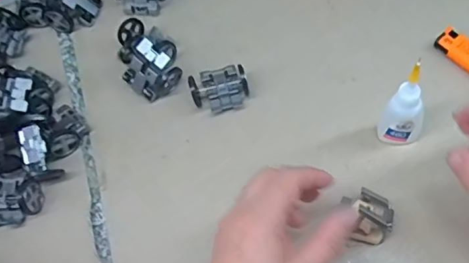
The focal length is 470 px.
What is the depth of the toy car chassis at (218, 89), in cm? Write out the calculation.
Edge pixels: (192, 97), (247, 82)
Physical span ≈ 5.0 cm
Span in the image = sqrt((247 - 192)^2 + (97 - 82)^2) = 57 px
Distance = focal length * physical span / span in the image = 470 * 5.0 / 57 = 41.2 cm
